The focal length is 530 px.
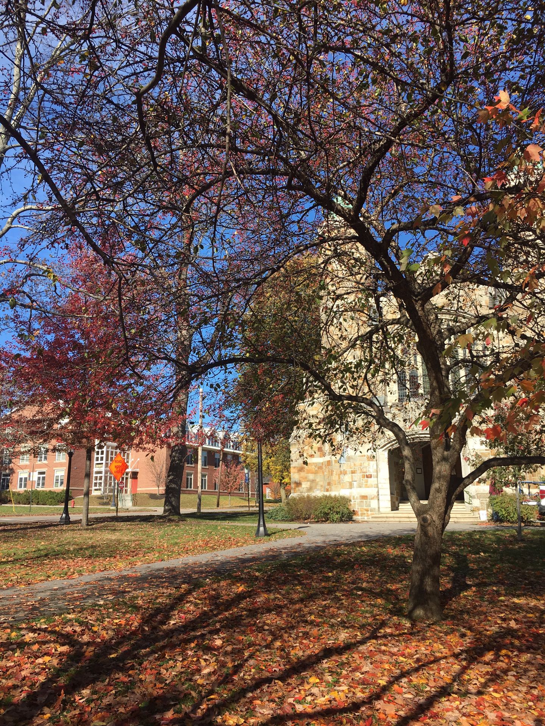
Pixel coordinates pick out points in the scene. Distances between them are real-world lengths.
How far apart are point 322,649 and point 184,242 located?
200 inches

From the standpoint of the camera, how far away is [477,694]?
475 centimetres

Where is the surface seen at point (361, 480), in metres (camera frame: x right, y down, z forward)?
(3.66, 4.85, 21.77)

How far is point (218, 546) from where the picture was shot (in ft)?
44.0

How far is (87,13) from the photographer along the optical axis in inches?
173

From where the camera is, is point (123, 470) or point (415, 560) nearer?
point (415, 560)

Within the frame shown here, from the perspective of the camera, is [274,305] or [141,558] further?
[141,558]

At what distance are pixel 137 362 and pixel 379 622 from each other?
4.47 meters

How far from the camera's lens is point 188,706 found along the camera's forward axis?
4180mm

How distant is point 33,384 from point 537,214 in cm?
1456

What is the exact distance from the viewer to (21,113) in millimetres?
7129

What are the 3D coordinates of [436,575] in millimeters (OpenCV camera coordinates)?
(2105, 2737, 6770)

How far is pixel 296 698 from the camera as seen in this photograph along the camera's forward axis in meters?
4.48

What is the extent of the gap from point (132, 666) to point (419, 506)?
404cm

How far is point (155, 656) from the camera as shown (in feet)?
16.4

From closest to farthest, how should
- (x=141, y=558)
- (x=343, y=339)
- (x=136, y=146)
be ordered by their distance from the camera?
(x=136, y=146) < (x=343, y=339) < (x=141, y=558)

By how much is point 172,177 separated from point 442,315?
11614 millimetres

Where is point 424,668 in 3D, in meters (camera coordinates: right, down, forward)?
(1.51, 3.03, 5.23)

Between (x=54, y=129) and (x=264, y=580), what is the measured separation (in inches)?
269

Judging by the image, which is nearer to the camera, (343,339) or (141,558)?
(343,339)

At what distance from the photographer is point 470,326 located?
7285 millimetres

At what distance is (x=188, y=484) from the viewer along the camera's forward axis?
5838 centimetres

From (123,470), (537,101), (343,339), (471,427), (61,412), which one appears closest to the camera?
(471,427)
